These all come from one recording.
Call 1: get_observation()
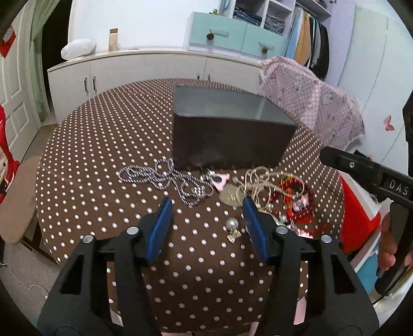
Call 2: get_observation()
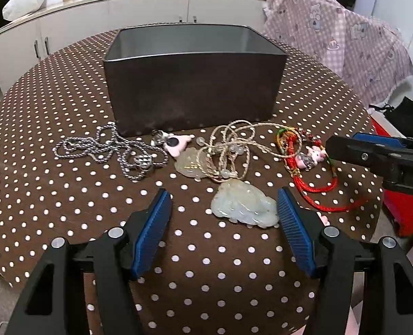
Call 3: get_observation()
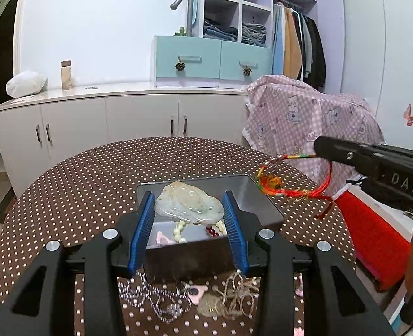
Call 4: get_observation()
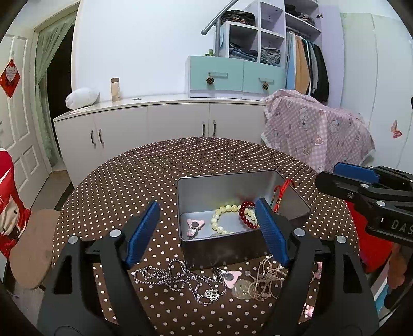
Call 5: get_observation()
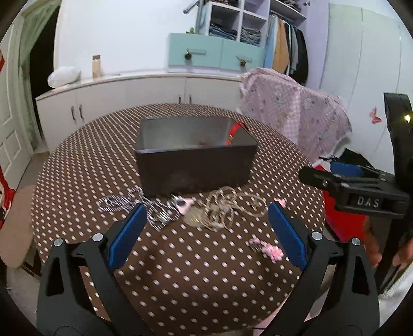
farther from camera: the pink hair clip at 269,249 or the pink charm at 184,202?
The pink charm

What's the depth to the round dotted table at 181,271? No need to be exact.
Approx. 12 centimeters

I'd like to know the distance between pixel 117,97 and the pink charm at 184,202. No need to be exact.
Approx. 94 centimeters

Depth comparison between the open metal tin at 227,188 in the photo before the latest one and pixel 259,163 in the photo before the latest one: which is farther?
Pixel 259,163 in the photo before the latest one

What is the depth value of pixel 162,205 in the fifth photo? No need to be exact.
Approx. 17 centimeters

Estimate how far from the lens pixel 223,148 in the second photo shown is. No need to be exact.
Approx. 15 centimeters

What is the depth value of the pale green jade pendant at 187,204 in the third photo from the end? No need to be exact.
Approx. 12 centimeters

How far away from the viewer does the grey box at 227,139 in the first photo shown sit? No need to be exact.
Approx. 15 centimeters

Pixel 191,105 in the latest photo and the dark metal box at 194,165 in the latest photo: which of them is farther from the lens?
Pixel 191,105 in the latest photo

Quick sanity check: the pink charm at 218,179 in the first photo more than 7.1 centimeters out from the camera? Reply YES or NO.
YES

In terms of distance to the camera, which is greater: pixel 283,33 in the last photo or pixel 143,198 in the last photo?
Pixel 283,33 in the last photo

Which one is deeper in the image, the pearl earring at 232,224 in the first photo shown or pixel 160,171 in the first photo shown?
Pixel 160,171 in the first photo shown

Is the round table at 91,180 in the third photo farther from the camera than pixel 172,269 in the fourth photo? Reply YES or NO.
YES

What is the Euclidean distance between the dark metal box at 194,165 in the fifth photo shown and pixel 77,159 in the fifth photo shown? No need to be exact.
Approx. 22 centimeters

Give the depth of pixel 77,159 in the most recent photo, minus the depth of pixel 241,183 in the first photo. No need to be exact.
6 centimeters

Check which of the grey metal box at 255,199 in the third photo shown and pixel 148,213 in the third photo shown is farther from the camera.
The grey metal box at 255,199 in the third photo shown

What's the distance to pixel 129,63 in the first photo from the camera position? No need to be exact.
Approx. 73 centimeters

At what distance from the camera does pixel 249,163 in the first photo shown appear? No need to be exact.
Approx. 19 centimeters

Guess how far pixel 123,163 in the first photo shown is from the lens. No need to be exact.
Approx. 16 centimeters

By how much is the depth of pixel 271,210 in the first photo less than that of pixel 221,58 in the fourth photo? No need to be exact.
73 centimeters

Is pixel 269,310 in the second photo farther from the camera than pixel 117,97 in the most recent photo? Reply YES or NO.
NO

